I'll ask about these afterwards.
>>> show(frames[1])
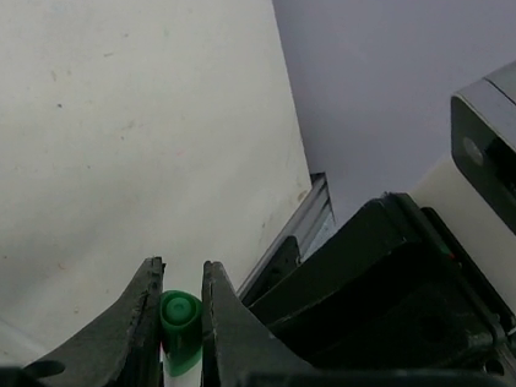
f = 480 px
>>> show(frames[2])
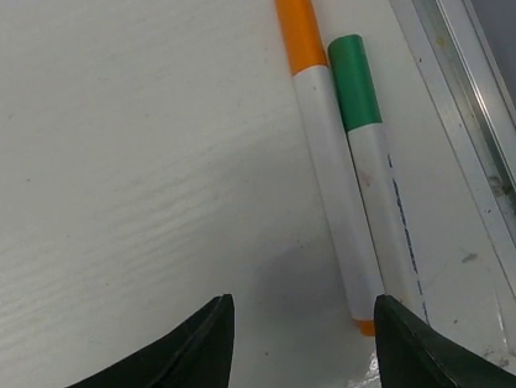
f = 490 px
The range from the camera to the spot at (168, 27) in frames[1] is 44.5 cm.
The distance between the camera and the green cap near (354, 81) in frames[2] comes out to 16.3 cm.
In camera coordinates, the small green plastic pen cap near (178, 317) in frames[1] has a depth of 11.5 cm.
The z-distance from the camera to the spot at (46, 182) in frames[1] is 30.2 cm.
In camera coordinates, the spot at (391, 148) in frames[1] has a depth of 76.7 cm.
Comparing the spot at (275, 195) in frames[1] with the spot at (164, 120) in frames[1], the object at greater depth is the spot at (275, 195) in frames[1].
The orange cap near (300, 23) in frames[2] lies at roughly 16.5 cm from the camera.
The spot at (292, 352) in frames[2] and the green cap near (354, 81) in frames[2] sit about 9.6 cm from each other.
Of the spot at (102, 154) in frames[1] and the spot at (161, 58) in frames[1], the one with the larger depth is the spot at (161, 58) in frames[1].
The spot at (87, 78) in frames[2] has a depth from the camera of 17.2 cm.
